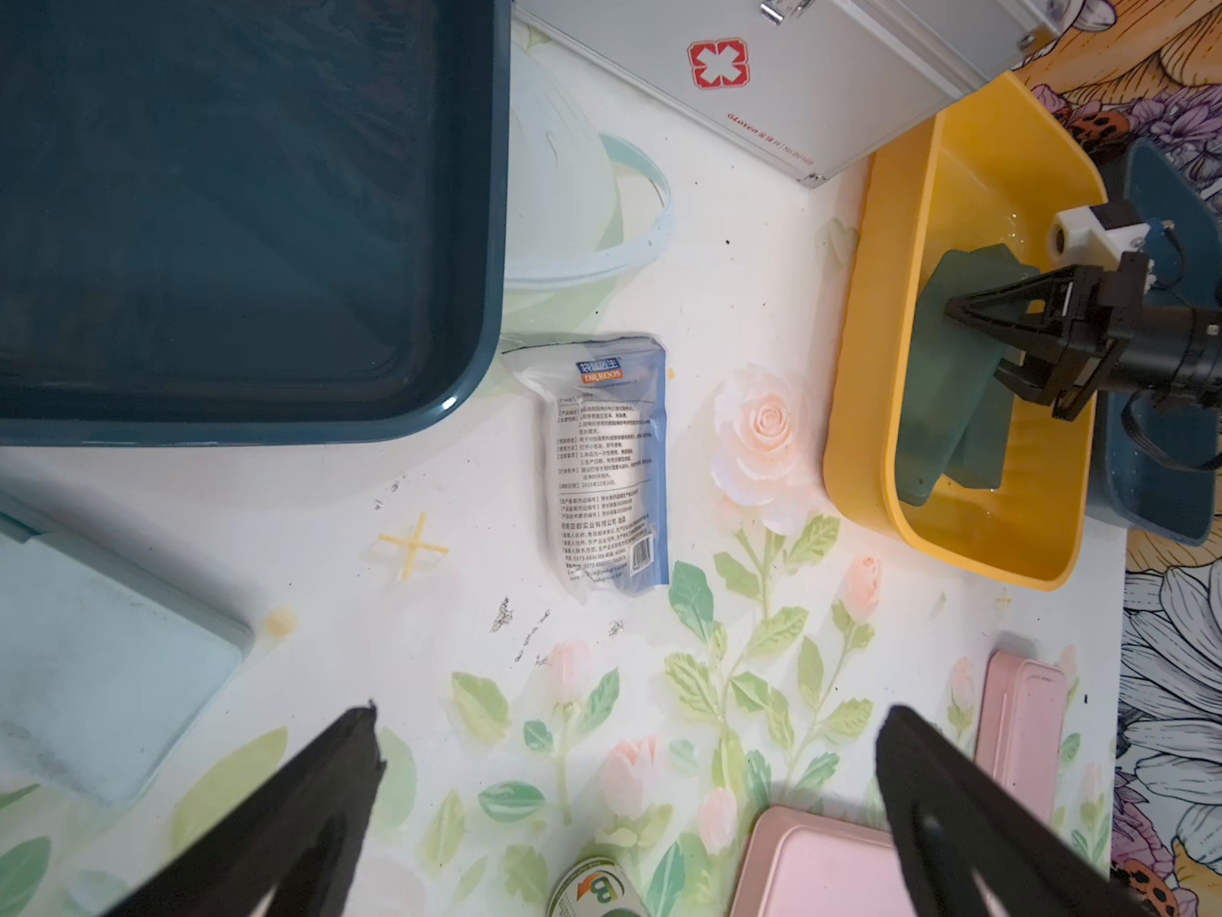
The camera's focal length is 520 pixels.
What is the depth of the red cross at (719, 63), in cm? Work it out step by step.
Physical span ≈ 3.3 cm
Edges: (691, 67), (748, 61)
Span in pixels = √((748 − 691)² + (67 − 61)²) = 57 px
Depth = focal length × physical span / span in pixels = 520 × 3.3 / 57 = 30.1 cm
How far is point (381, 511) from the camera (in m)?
0.256
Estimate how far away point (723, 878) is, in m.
0.343
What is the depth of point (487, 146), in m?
0.216
